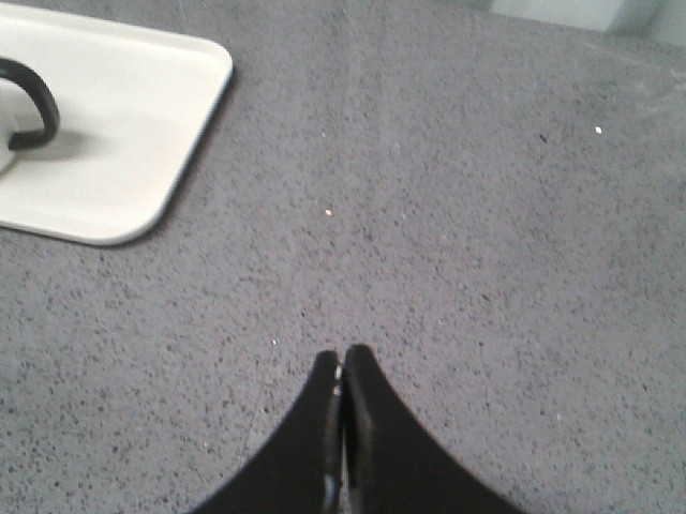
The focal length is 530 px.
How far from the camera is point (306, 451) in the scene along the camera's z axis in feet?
0.244

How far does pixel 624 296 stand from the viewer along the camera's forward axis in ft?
1.132

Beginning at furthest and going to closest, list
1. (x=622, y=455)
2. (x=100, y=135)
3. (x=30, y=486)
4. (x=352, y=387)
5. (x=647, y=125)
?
(x=647, y=125), (x=100, y=135), (x=622, y=455), (x=30, y=486), (x=352, y=387)

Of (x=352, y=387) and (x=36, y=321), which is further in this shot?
(x=36, y=321)

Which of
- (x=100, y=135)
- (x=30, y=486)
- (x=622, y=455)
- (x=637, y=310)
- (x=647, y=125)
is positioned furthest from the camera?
(x=647, y=125)

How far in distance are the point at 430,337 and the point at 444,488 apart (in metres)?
0.254

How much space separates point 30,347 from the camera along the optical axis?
288mm

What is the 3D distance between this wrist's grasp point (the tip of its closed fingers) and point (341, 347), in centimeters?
19.0

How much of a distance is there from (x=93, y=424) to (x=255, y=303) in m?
0.104

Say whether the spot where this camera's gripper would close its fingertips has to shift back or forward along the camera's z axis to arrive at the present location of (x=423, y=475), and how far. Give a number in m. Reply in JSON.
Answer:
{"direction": "back", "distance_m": 0.049}

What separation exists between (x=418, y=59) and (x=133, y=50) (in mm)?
252

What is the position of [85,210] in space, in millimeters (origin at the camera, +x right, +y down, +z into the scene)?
(-166, -22, 346)

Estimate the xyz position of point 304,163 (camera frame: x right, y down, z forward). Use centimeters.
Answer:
(-2.6, -6.1, 39.4)

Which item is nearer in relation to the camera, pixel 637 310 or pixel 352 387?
pixel 352 387

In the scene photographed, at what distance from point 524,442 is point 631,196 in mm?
225

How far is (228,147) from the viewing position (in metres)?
0.397

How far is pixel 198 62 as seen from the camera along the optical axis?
17.81 inches

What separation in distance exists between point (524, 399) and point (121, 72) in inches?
15.28

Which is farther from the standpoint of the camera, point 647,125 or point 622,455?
point 647,125

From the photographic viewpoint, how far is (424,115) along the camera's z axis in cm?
44.2

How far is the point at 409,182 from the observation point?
0.391 meters

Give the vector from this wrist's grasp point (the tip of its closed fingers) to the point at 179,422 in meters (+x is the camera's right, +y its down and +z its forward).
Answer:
(-0.085, 0.059, 0.154)

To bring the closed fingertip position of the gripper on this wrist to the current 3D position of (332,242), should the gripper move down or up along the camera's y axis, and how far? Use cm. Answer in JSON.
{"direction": "up", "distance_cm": 3.3}

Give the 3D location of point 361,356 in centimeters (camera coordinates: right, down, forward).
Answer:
(0.5, 2.3, 10.9)

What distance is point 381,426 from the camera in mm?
81

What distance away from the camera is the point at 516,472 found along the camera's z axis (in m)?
0.271

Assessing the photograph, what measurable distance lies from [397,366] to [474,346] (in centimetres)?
4.9
